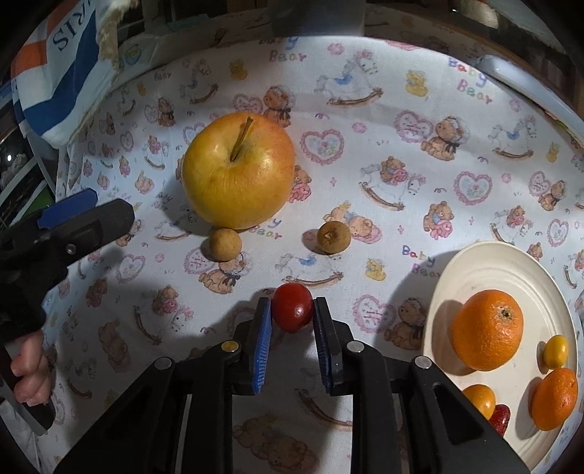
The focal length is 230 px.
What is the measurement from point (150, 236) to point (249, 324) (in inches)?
6.01

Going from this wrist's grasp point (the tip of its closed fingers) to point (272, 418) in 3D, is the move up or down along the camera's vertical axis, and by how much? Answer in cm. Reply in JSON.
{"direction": "down", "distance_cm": 5.5}

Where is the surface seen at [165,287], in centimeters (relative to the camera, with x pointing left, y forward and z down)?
(9.6, 14.8, 3.2)

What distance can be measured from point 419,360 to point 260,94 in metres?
0.19

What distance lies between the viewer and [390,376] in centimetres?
6.4

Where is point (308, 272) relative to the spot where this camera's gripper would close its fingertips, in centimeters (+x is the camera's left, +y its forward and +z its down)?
(-1.0, 2.4, -1.8)

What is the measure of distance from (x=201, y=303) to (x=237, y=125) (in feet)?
0.40

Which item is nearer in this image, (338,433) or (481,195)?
(338,433)

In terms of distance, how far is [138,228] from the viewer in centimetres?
19.4

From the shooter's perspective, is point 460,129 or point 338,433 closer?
point 338,433

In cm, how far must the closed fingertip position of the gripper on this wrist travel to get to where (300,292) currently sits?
1.9

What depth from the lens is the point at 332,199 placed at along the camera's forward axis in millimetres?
187

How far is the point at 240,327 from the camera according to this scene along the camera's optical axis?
0.312 feet

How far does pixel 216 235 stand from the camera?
0.494ft

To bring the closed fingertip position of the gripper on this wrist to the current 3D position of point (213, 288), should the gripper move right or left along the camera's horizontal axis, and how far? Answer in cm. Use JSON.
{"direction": "left", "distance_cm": 5.6}

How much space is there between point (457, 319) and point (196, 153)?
0.639ft

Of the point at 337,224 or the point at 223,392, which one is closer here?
the point at 223,392

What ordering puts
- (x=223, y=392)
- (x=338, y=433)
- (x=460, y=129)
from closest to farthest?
(x=223, y=392)
(x=338, y=433)
(x=460, y=129)

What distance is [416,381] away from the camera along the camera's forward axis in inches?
2.17

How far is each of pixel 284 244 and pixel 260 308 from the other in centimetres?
7.3

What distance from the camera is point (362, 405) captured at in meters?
0.05

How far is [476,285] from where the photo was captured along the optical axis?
0.417 ft

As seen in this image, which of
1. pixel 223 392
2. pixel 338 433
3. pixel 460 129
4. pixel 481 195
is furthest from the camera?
pixel 481 195

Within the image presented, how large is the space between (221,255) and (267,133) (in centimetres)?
8.8

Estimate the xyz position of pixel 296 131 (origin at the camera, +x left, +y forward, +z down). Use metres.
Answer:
(-0.004, 0.165, -0.093)

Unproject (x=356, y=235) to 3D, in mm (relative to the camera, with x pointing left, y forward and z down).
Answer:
(-51, 173, -8)

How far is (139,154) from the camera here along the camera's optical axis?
0.23 m
